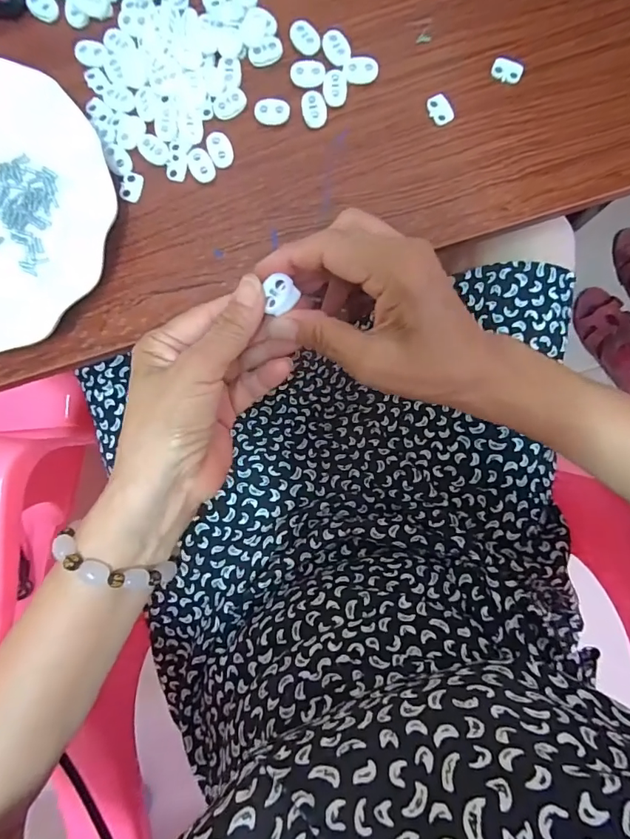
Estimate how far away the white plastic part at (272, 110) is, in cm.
30.0
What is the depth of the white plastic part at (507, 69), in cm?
29.5
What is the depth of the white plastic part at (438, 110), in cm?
29.7
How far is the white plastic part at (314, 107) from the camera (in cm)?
29.8
